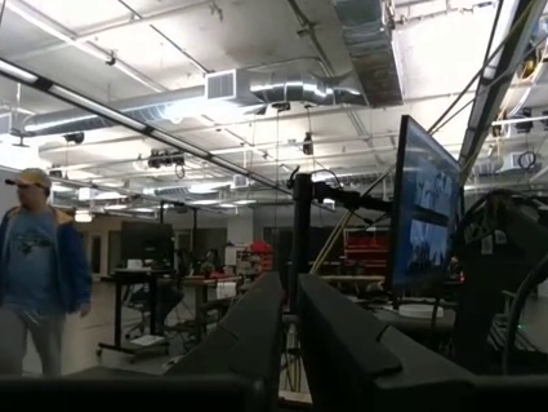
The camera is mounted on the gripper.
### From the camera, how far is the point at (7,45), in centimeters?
It's about 313.9cm away.

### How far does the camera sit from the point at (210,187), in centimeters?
510.4cm, roughly.

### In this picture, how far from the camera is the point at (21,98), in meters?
Roughly 3.783m from the viewpoint.

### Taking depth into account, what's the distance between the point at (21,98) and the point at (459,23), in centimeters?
Around 376.4cm.

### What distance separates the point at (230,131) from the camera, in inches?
It's roughly 191.3in from the lens.

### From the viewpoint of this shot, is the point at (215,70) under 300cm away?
No.

